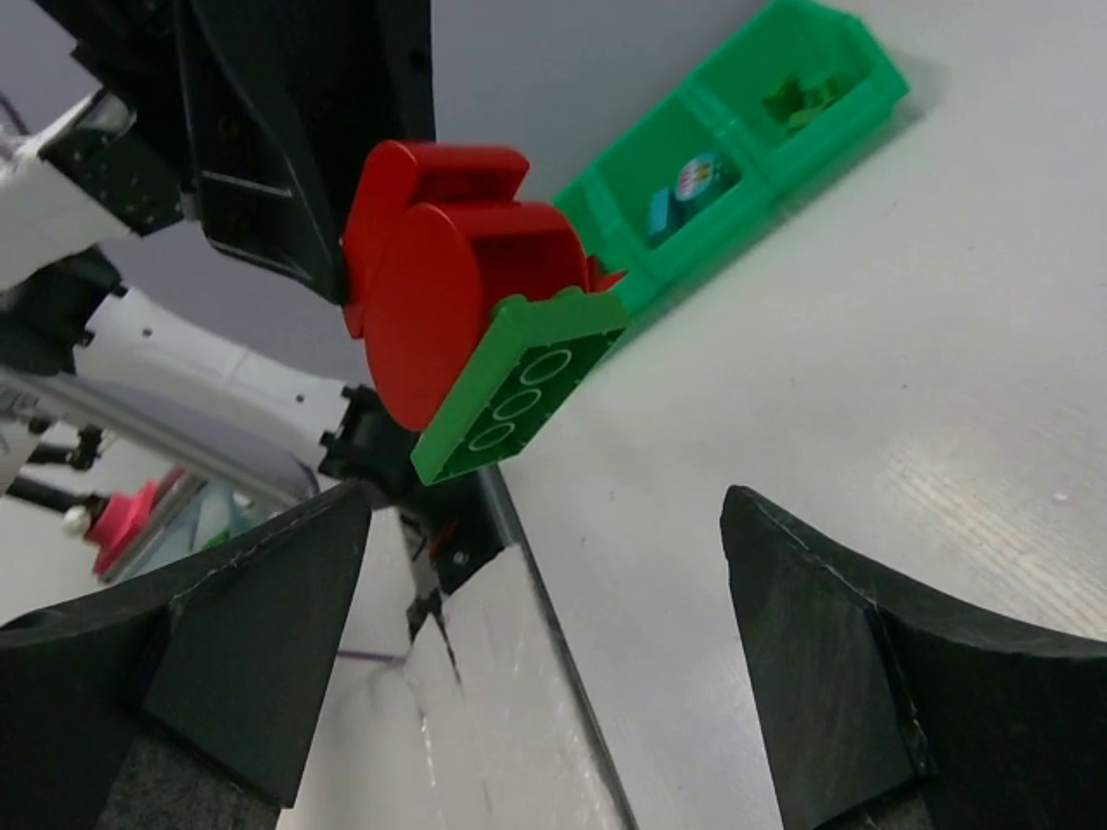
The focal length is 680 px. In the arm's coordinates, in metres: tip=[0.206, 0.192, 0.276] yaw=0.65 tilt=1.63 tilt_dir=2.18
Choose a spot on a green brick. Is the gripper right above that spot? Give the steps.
Green brick: at (519, 391)
Where the gripper would land: (941, 780)
Error right in the picture ≈ 0.006 m, ignoring height (the point only appears left of the landing spot because of the viewpoint)
Error up in the picture ≈ 0.015 m
Picture right, in the arm's axes = (cos(yaw), sin(yaw)) = (cos(0.65), sin(0.65)) = (0.796, 0.605)
Picture up, in the arm's axes = (-sin(yaw), cos(yaw)) = (-0.605, 0.796)
Move = error right × picture right + error up × picture up = 0.006 × (0.796, 0.605) + 0.015 × (-0.605, 0.796) = (-0.004, 0.016) m
New position = tip + move = (0.206, 0.192) + (-0.004, 0.016) = (0.202, 0.208) m
Length of the move = √((-0.004)² + 0.016²) = 0.016 m
Lined up (within 0.02 m)? 0.016 < 0.02, so yes
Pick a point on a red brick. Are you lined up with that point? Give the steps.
Red brick: at (454, 286)
Where the gripper would land: (941, 780)
Error right in the picture ≈ 0.007 m, ignoring height (the point only appears left of the landing spot because of the viewpoint)
Error up in the picture ≈ 0.030 m
Picture right, in the arm's axes = (cos(yaw), sin(yaw)) = (cos(0.65), sin(0.65)) = (0.796, 0.605)
Picture up, in the arm's axes = (-sin(yaw), cos(yaw)) = (-0.605, 0.796)
Move = error right × picture right + error up × picture up = 0.007 × (0.796, 0.605) + 0.030 × (-0.605, 0.796) = (-0.013, 0.028) m
New position = tip + move = (0.206, 0.192) + (-0.013, 0.028) = (0.193, 0.220) m
Length of the move = √((-0.013)² + 0.028²) = 0.031 m
Lined up (within 0.02 m)? 0.031 ≥ 0.02, so no
